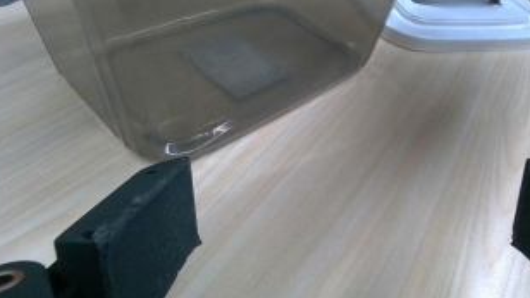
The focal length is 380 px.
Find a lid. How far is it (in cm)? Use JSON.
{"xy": [446, 16], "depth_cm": 36.1}
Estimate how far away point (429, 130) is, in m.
0.263
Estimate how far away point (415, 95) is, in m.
0.289
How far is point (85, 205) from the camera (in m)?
0.178
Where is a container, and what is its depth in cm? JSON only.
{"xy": [202, 33], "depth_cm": 15.7}
